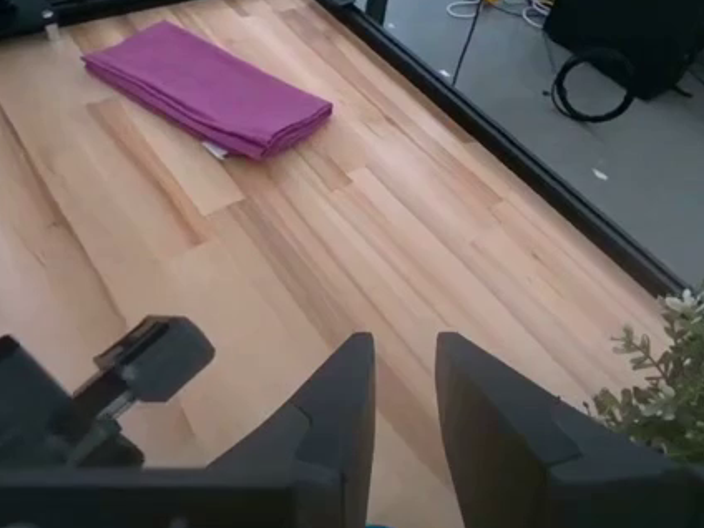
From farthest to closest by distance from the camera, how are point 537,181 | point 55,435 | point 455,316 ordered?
1. point 537,181
2. point 455,316
3. point 55,435

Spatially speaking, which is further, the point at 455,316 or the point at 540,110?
the point at 540,110

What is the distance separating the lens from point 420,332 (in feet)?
1.381

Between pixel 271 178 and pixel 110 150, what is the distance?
0.474ft

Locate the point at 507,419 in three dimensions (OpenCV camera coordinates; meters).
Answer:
(0.020, 0.020, 0.070)

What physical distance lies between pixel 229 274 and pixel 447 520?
235 millimetres

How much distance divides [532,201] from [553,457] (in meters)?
0.501

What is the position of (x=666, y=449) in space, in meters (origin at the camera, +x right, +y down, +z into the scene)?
(0.146, 0.086, 0.246)

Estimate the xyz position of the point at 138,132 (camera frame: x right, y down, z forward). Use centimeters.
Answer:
(-19.8, -12.3, 49.9)

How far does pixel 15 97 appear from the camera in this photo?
0.501m

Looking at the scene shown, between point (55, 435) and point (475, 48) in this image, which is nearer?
point (55, 435)

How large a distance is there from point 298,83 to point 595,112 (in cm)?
187.9

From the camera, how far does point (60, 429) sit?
0.191 metres

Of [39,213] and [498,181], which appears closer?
[39,213]

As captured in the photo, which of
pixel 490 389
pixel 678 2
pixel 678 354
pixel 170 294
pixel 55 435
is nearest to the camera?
pixel 490 389

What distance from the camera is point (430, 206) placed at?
19.80 inches

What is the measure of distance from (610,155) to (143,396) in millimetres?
2130

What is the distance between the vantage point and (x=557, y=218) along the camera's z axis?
0.522 metres

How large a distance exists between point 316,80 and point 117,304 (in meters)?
0.330

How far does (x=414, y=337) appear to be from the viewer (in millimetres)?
417

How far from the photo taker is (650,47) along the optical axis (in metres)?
2.103

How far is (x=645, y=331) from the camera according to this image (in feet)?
1.497

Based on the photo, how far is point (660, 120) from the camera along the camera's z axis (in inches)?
85.57
